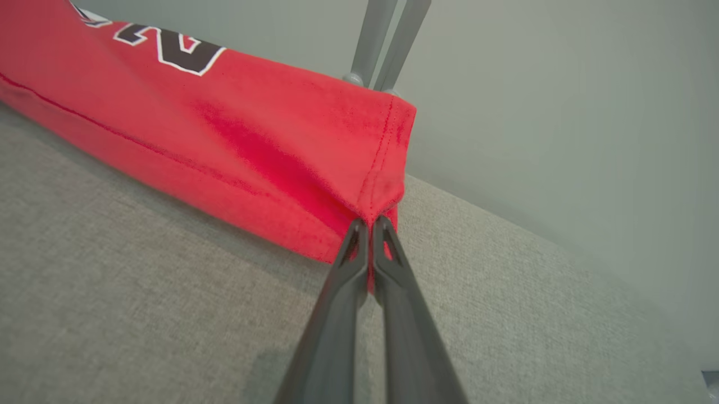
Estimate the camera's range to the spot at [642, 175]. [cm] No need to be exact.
35 centimetres
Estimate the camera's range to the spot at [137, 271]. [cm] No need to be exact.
13 centimetres
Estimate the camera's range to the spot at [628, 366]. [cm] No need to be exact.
20 centimetres
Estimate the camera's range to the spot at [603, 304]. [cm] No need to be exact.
22 centimetres
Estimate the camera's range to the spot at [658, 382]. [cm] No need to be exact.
20 centimetres
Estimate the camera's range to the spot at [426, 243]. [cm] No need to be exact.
19 centimetres
